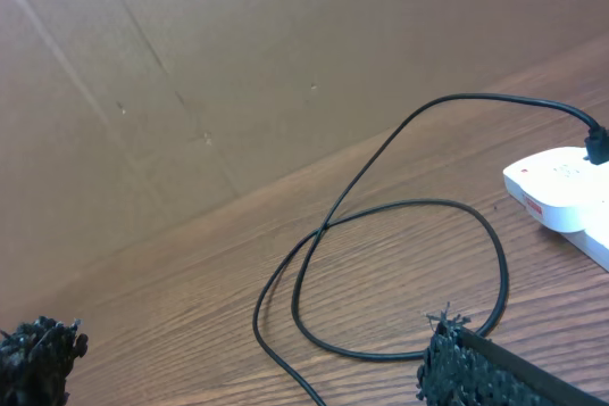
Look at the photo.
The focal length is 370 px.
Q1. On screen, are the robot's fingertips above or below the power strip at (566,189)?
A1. below

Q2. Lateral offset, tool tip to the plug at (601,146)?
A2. right: 22.4 cm

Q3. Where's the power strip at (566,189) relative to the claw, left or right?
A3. right

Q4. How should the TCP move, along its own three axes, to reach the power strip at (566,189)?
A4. right: 21.3 cm, down: 2.4 cm and forward: 16.1 cm

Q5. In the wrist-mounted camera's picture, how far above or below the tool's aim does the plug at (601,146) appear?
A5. up: 0.7 cm

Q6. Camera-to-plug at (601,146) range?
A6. 23.6 cm

